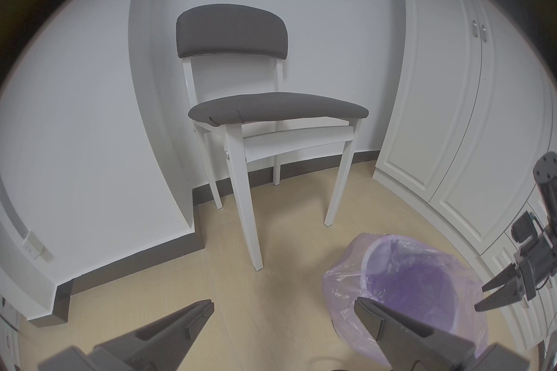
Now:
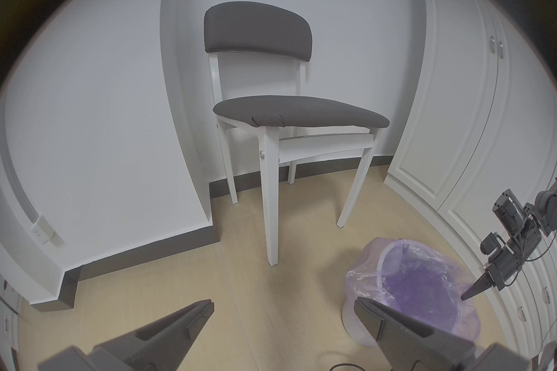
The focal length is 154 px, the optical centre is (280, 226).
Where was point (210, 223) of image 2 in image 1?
[192, 230]
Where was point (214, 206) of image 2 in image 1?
[198, 212]
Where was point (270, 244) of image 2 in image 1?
[251, 248]
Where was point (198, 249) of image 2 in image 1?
[183, 257]
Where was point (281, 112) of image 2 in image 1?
[239, 107]
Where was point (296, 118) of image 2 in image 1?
[256, 112]
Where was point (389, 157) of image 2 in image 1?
[377, 151]
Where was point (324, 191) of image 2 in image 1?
[311, 190]
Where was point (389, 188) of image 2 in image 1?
[377, 183]
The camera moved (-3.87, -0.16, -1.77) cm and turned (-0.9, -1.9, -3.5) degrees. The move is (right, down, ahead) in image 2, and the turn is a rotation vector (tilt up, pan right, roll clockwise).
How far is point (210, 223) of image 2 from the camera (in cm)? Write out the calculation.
In image 1: (192, 230)
Lens distortion: too large to triangulate
Depth by eye ≈ 49.4 cm
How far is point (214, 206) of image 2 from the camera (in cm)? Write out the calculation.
In image 1: (198, 212)
Lens distortion: too large to triangulate
Depth by eye ≈ 69.7 cm
